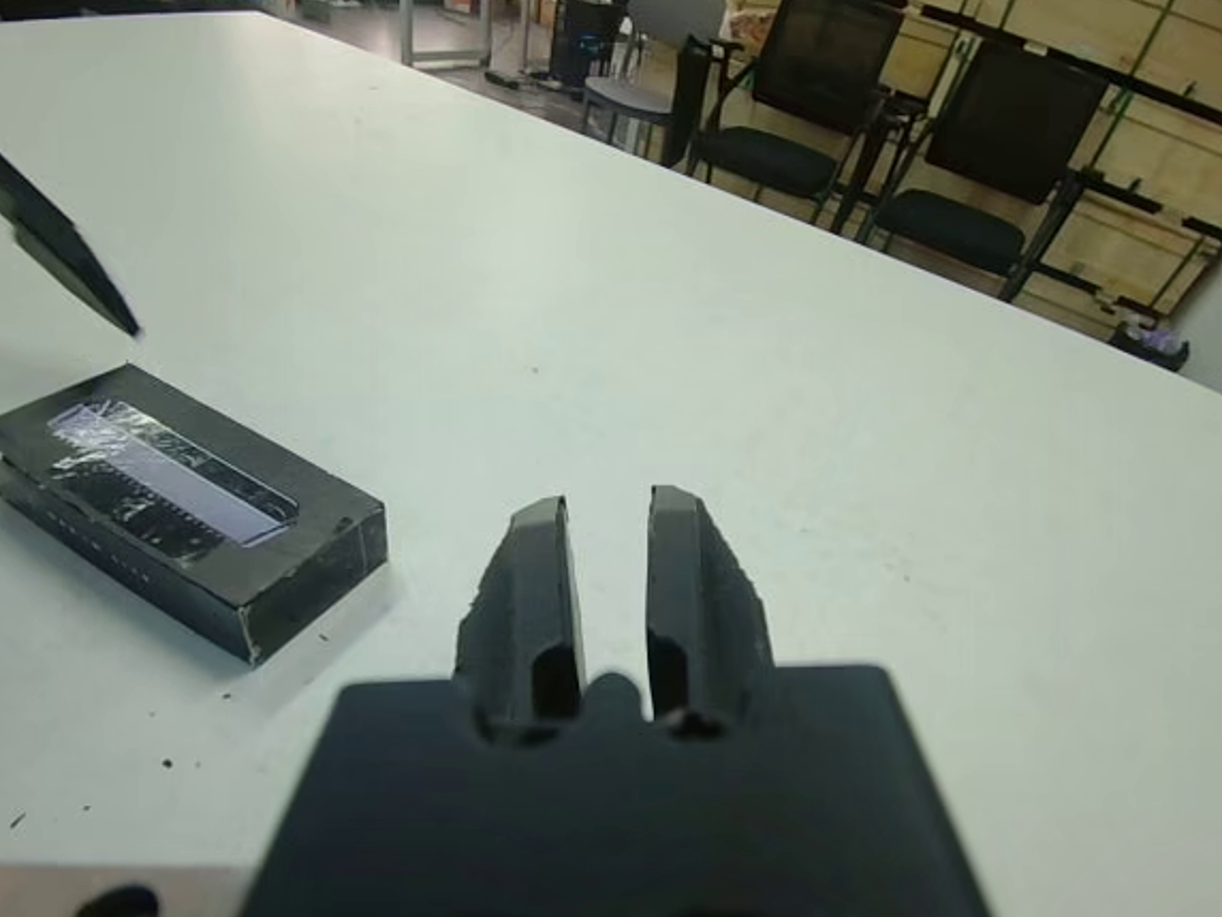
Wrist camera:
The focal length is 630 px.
Q: Is the box at pixel <223, 529>'s width under 4 centimetres?
A: No
Q: Measure longest side of the box at pixel <223, 529>. In centimetres, please.
A: 12.0 centimetres
